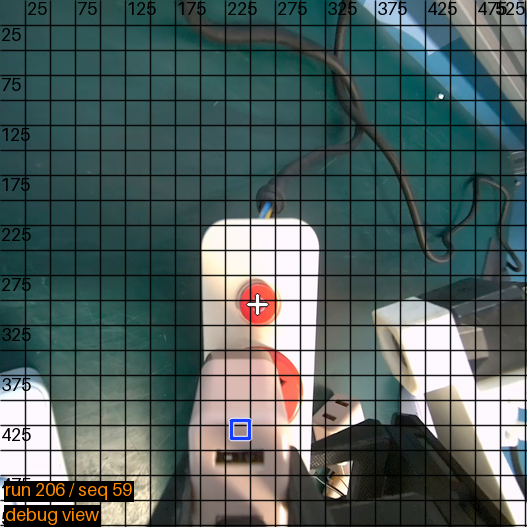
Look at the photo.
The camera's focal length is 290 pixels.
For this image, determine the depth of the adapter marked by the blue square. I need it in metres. 0.067 metres
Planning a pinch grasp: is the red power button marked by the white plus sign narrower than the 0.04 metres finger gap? yes
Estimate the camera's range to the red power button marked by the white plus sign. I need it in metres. 0.104 metres
